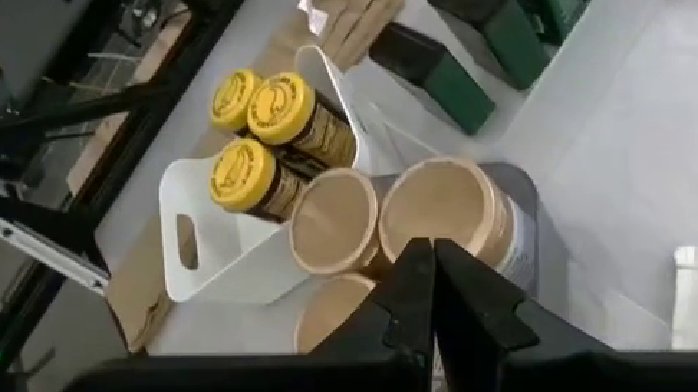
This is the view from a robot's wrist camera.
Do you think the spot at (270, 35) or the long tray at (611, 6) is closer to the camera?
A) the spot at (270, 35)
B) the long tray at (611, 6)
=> B
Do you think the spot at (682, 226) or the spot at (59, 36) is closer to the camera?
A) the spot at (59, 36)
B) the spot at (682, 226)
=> B
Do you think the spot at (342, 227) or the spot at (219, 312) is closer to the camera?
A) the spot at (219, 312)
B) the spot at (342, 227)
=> B
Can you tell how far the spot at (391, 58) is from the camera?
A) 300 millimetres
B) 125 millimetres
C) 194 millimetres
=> A
